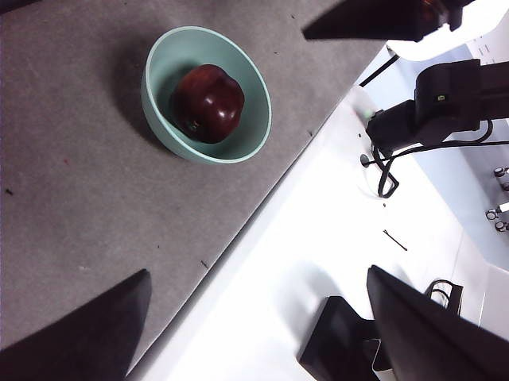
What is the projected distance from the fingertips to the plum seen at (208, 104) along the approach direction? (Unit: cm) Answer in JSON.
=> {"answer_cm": 20.8}
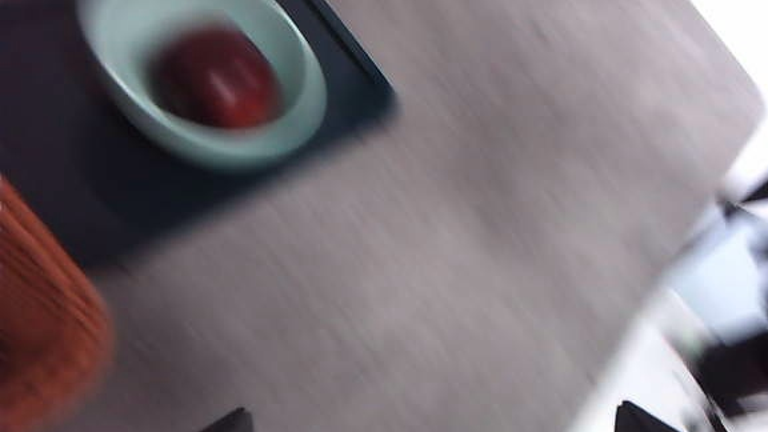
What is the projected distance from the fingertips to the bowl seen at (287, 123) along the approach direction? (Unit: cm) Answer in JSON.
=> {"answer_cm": 26.5}
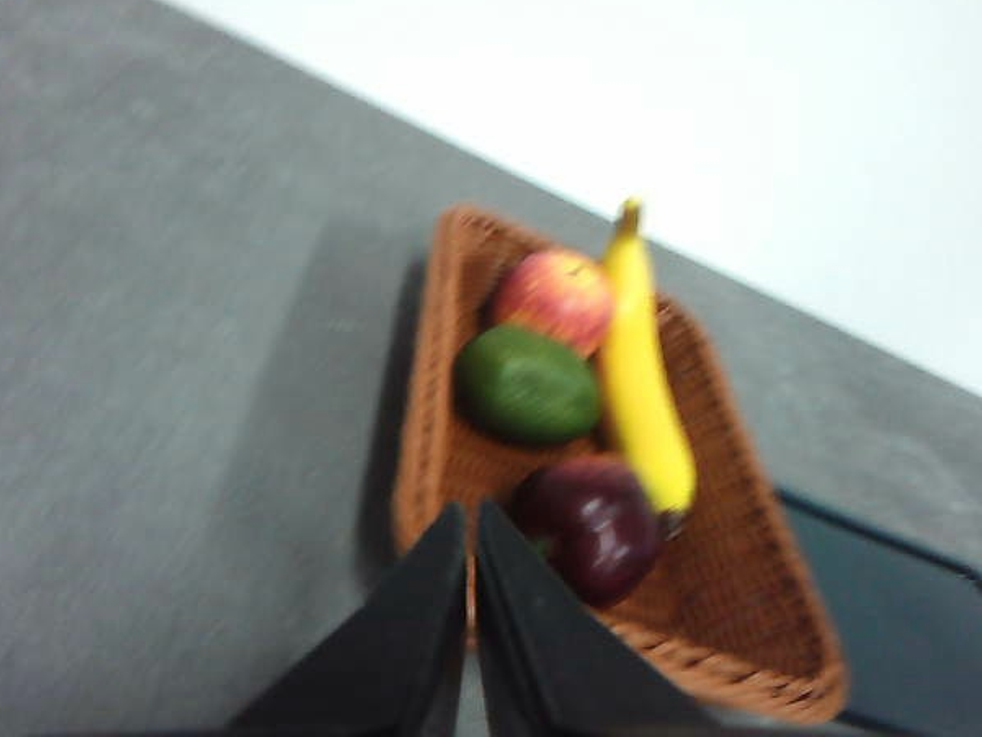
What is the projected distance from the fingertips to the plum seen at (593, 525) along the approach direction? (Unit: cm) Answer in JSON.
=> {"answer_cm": 14.6}
